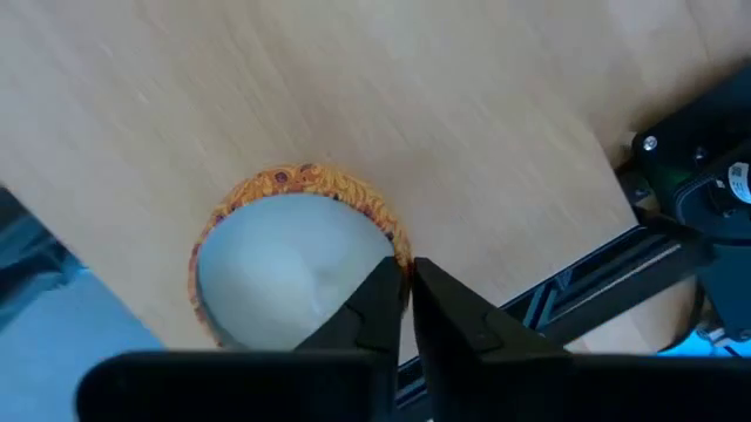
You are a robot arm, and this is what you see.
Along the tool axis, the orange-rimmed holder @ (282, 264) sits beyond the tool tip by 13 mm.
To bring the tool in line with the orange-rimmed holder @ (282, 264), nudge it left.
